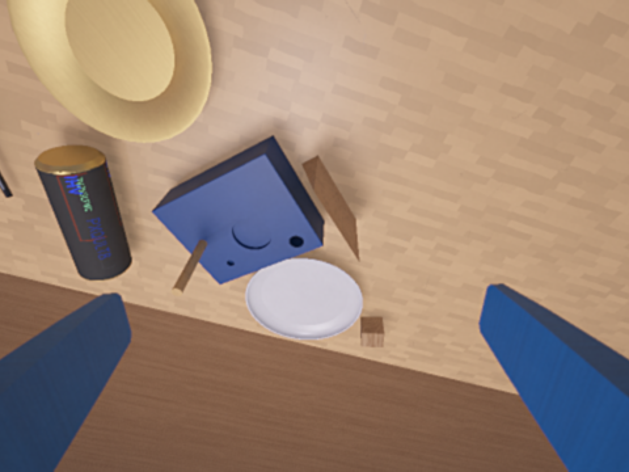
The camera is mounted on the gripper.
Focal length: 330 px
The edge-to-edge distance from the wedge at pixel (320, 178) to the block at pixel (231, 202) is 1 centimetre.
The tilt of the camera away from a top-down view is 36 deg.
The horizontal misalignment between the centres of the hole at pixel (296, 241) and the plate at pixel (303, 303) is 12 centimetres.
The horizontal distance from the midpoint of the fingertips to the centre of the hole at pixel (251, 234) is 13 centimetres.
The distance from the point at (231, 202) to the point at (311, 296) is 18 centimetres.
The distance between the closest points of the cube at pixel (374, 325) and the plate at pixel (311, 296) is 1 centimetre.
